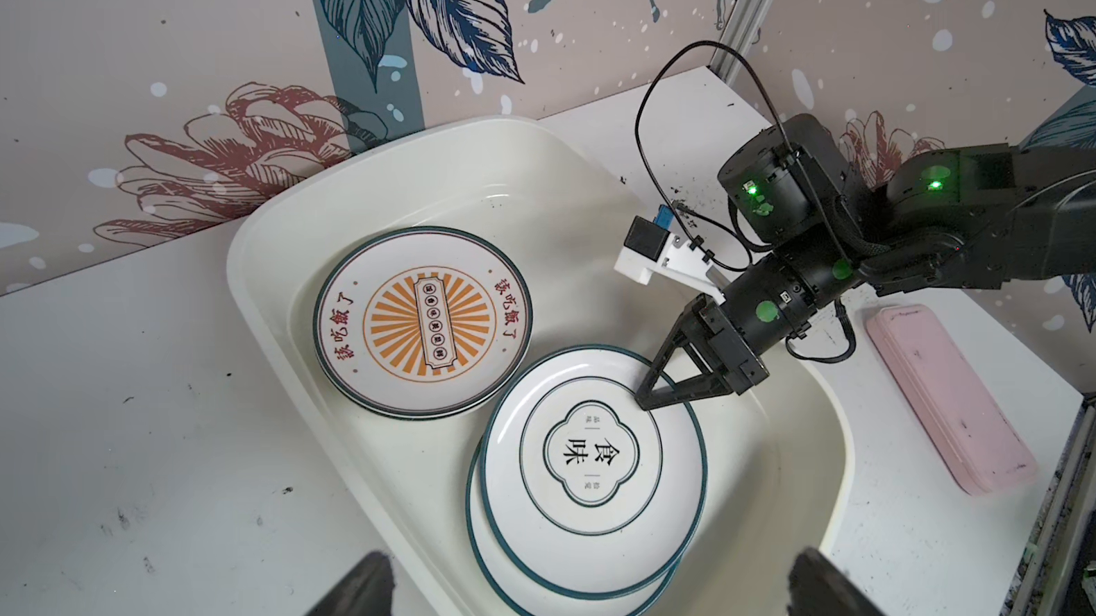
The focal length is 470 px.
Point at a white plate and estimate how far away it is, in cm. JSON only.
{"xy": [595, 471], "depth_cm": 39.8}
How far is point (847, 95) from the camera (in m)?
0.72
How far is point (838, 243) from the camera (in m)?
0.30
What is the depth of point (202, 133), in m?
0.41
